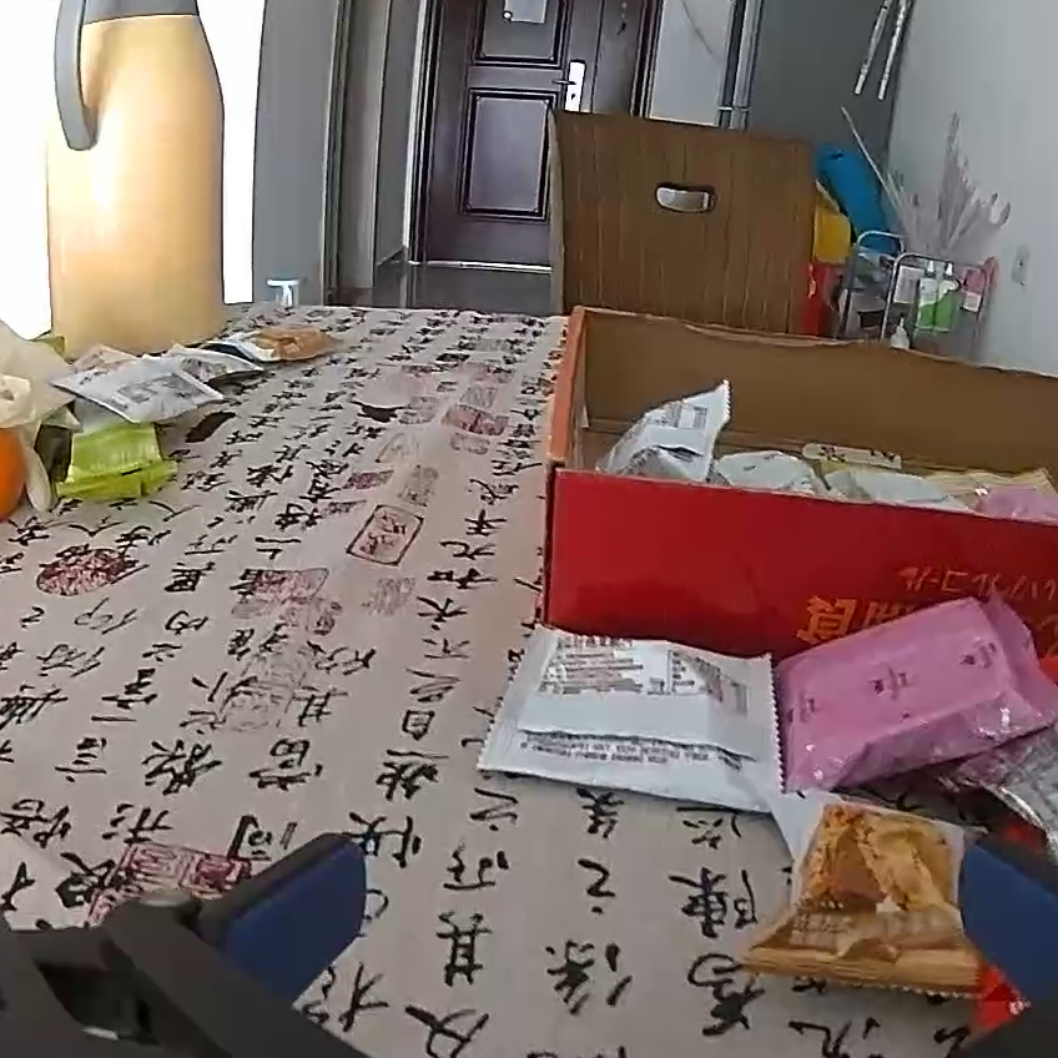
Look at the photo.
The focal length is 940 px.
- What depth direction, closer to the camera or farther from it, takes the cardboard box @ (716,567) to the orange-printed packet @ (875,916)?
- Closer
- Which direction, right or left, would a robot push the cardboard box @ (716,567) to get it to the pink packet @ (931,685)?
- Right
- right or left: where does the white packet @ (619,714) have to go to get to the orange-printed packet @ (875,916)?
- Right
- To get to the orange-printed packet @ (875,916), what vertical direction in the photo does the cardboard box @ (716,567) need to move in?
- Down
